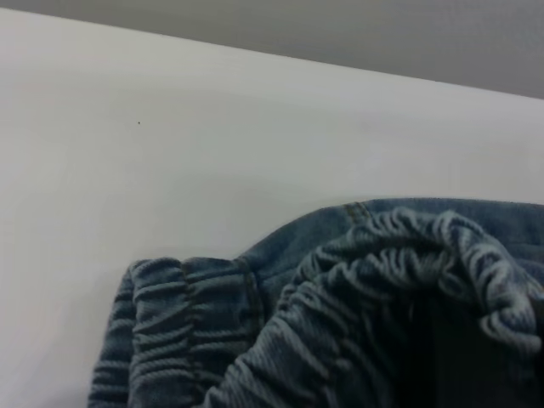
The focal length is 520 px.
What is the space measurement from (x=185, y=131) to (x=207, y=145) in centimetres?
1.3

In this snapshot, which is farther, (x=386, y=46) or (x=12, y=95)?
(x=386, y=46)

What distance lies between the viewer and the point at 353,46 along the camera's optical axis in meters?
0.385

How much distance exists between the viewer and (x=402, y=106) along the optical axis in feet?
1.031

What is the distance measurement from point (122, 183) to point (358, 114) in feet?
0.459

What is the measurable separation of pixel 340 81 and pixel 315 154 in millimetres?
60

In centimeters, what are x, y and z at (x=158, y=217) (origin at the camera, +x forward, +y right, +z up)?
(23.6, -5.4, -0.3)

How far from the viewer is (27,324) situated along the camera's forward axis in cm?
19.9

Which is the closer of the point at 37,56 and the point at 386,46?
the point at 37,56

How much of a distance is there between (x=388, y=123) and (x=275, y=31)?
120 millimetres

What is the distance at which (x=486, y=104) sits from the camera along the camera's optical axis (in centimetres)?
33.7

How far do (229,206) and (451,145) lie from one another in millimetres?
143

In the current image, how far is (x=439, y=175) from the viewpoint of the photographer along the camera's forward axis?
0.294 m

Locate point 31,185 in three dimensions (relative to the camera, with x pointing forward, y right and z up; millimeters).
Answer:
(226, -106, 10)

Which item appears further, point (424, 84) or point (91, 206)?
point (424, 84)

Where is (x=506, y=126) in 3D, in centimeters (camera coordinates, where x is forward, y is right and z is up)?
(33.0, 14.4, 5.3)

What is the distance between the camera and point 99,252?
0.722ft

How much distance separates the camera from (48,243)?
0.216 m

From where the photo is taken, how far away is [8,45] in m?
0.256

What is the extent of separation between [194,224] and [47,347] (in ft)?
0.254

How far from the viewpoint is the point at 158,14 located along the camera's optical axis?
349mm
